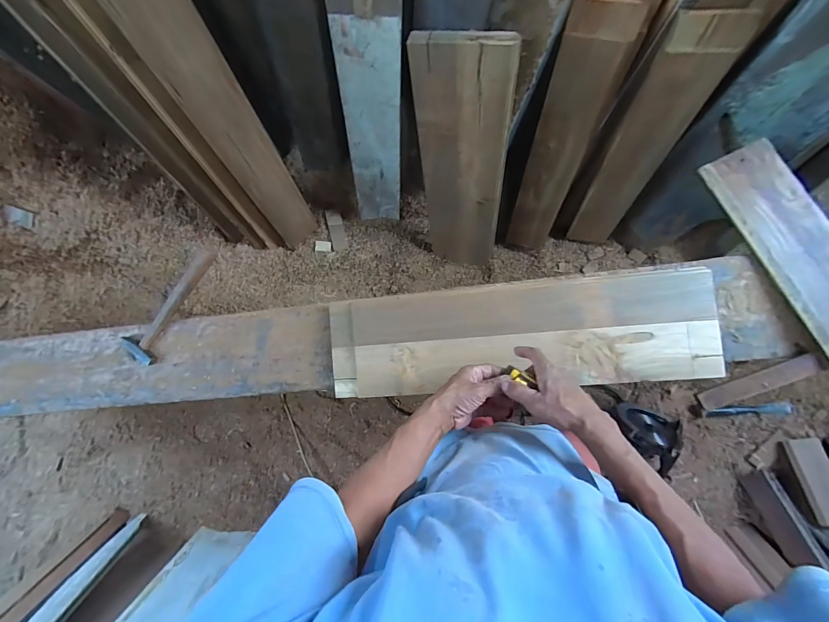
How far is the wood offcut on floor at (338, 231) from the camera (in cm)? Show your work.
Edge pixels: (330, 210), (341, 251)
Actual size parallel to the image plane ~ 13.7 cm
Size in the image = sqrt((341 - 330)**2 + (251 - 210)**2) = 42 px
Focal length ~ 360 px
Depth = focal length * actual size / size in the image = 360 * 13.7 / 42 = 117.4 cm
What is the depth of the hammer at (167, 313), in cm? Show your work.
Edge pixels: (216, 255), (127, 353)
Actual size parallel to the image plane ~ 28.5 cm
Size in the image = sqrt((216 - 127)**2 + (353 - 255)**2) = 132 px
Depth = focal length * actual size / size in the image = 360 * 28.5 / 132 = 77.7 cm
